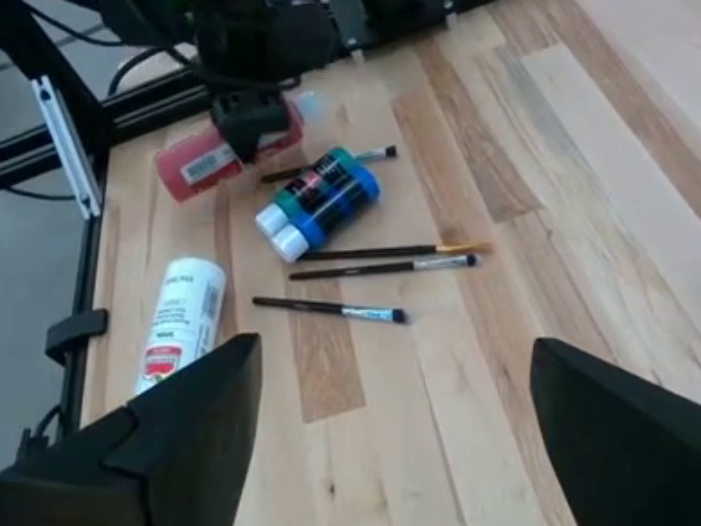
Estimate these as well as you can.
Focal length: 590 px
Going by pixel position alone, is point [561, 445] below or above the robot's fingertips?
Below.
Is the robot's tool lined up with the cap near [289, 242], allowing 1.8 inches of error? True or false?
False.
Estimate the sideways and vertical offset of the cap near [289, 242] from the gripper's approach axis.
2.2 inches to the left; 3.9 inches down.
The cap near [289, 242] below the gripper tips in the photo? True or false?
False.
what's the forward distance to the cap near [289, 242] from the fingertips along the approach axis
Approx. 14.1 inches.
